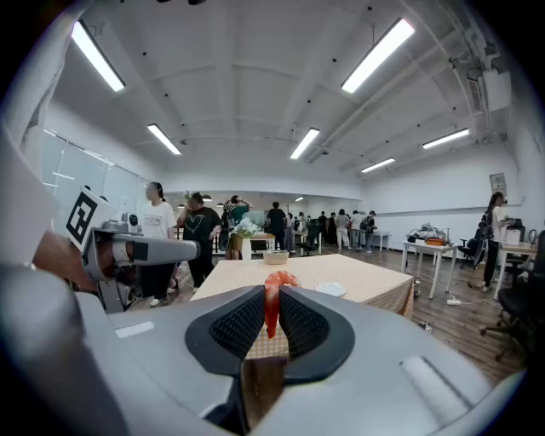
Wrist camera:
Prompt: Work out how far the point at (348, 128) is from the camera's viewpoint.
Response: About 8.1 feet.

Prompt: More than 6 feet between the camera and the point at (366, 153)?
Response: Yes.

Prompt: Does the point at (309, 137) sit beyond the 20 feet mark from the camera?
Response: No.

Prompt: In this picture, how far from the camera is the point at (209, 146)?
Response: About 12.2 feet.

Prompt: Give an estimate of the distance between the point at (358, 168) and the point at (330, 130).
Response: About 8.0 feet.

